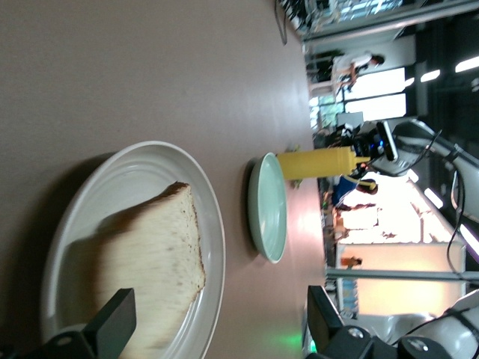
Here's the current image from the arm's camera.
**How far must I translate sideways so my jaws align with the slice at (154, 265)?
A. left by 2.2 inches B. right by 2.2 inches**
A.

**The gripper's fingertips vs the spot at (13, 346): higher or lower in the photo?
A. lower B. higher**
B.

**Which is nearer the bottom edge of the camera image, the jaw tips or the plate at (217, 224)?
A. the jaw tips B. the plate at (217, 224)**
A.

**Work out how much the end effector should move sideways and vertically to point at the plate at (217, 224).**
left by 0.6 inches and up by 0.1 inches

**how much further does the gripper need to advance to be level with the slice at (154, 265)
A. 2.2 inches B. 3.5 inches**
A.

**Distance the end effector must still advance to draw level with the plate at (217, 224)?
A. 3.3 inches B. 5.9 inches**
B.

